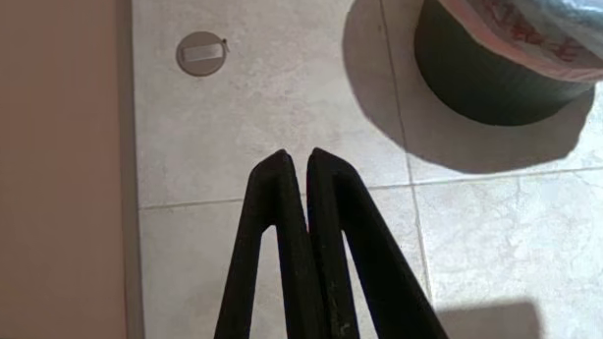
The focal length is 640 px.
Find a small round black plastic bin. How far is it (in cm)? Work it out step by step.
Pixel: (481, 83)
Edge pixels: (416, 32), (552, 114)
Apparent size = √((552 - 416)² + (114 - 32)²) = 159 px
Actual size ≈ 17.3 cm
Depth = focal length · actual size / apparent size = 640 · 17.3 / 159 = 69.6 cm
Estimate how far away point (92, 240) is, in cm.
49.9
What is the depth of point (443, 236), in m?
0.687
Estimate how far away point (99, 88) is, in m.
0.578
